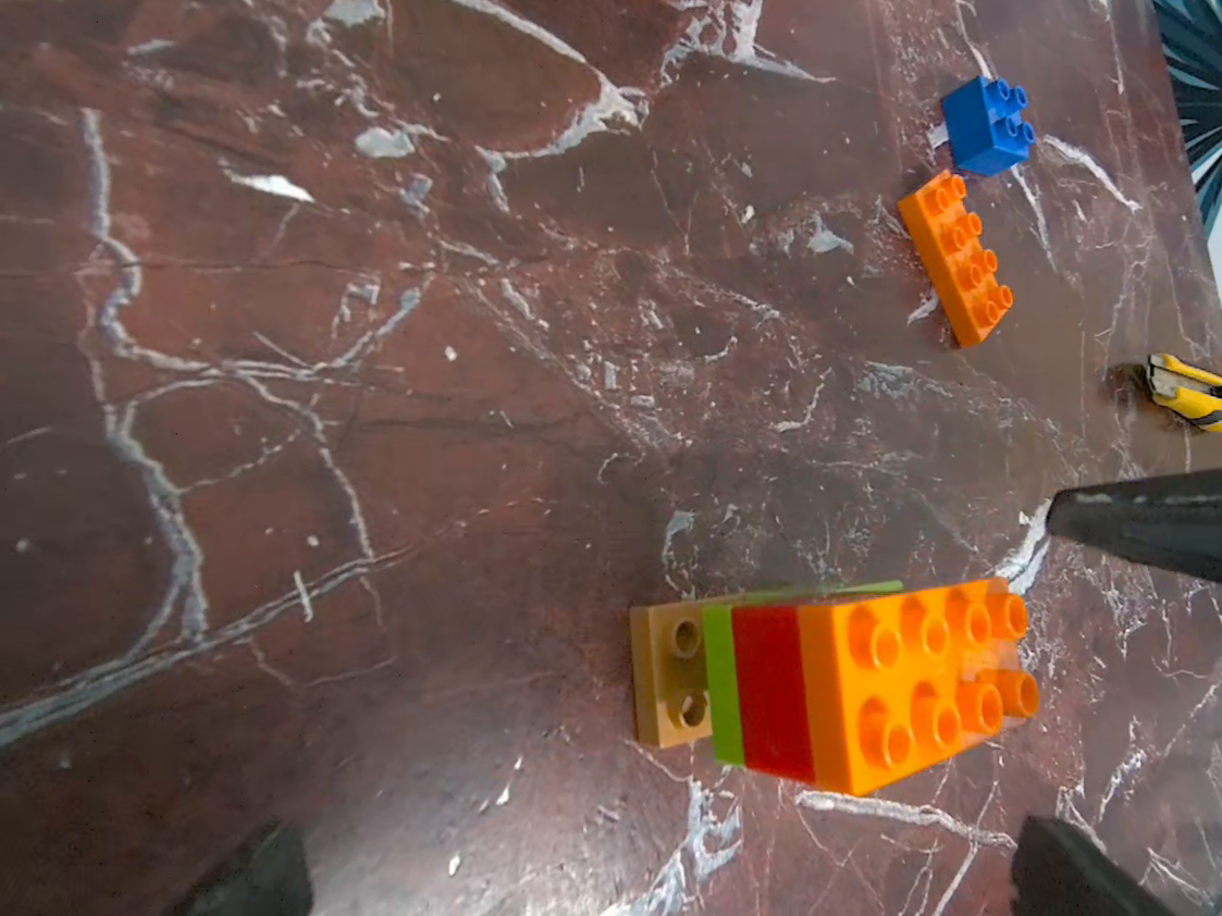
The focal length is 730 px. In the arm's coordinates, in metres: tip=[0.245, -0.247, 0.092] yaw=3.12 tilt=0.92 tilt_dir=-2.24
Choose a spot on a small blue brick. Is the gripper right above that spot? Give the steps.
Small blue brick: at (983, 111)
Going straight down, the gripper lands at: (433, 763)
Error right in the image ≈ 0.225 m
Error up in the image ≈ 0.230 m
Image right, in the arm's axes = (cos(yaw), sin(yaw)) = (cos(3.12), sin(3.12)) = (-1.000, 0.022)
Image up, in the arm's axes = (-sin(yaw), cos(yaw)) = (-0.022, -1.000)
Move = error right · image right + error up · image up = 0.225 · (-1.000, 0.022) + 0.230 · (-0.022, -1.000) = (-0.230, -0.225) m
Target = tip + move = (0.245, -0.247) + (-0.230, -0.225) = (0.015, -0.472) m
Length of the move = √((-0.230)² + (-0.225)²) = 0.322 m
Lined up (within 0.02 m)? 0.322 ≥ 0.02, so no
